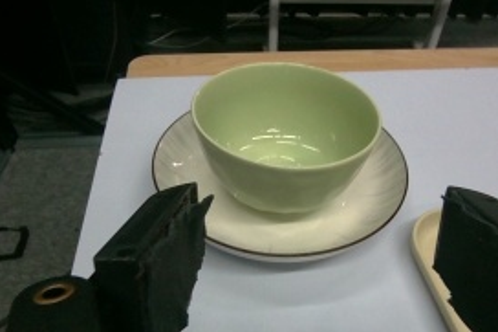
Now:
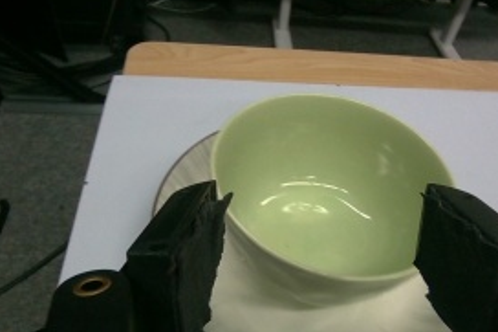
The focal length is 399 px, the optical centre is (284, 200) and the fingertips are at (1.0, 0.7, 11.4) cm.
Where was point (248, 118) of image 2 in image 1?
[216, 85]
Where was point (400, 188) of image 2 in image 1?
[355, 136]
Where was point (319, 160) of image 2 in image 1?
[283, 118]
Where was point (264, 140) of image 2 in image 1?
[234, 100]
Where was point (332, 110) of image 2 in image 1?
[291, 77]
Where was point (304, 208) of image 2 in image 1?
[275, 157]
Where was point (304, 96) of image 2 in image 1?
[266, 65]
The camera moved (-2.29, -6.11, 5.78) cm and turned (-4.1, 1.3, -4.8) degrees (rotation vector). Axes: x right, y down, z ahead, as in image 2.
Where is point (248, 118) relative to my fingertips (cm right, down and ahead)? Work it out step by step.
Same point in image 1: (216, 85)
Lens distortion: small
With the camera's turn undone = (216, 85) rotated by (4.1, -1.3, 4.8) degrees = (216, 47)
Shift in y = 47 - 118 = -71 px
Pixels from centre = 47 - 200 = -153 px
Depth = (focal length * move down - pixels from centre * move ahead) / shift = (399 * (-6.11) - (-153) * 5.78) / (-71) = (-2437.89 - (-884.34)) / (-71) = -1553.55 / (-71) = 21.9 cm
Right of the camera = (x - centre x) * depth / focal length = (248 - 284) * 21.9 / 399 = -2.0 cm
Down from the camera = (y - centre y) * depth / focal length = (118 - 200) * 21.9 / 399 = -4.5 cm
Offset = (right, down, depth) - fingertips = (-2.0, -4.5, 21.9) - (1.0, 0.7, 11.4) = (-3.0, -5.2, 10.5) cm
Would the fingertips close on that exact spot? no
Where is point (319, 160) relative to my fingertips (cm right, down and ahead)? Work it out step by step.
Same point in image 1: (283, 118)
Lens distortion: small
With the camera's turn undone = (283, 118) rotated by (4.1, -1.3, 4.8) degrees = (282, 88)
Shift in y = 88 - 160 = -72 px
Pixels from centre = 88 - 200 = -112 px
Depth = (focal length * move down - pixels from centre * move ahead) / shift = (399 * (-6.11) - (-112) * 5.78) / (-72) = (-2437.89 - (-647.36)) / (-72) = -1790.53 / (-72) = 24.9 cm
Right of the camera = (x - centre x) * depth / focal length = (319 - 284) * 24.9 / 399 = 2.2 cm
Down from the camera = (y - centre y) * depth / focal length = (160 - 200) * 24.9 / 399 = -2.5 cm
Offset = (right, down, depth) - fingertips = (2.2, -2.5, 24.9) - (1.0, 0.7, 11.4) = (1.2, -3.2, 13.5) cm
Would the fingertips close on that exact spot? no
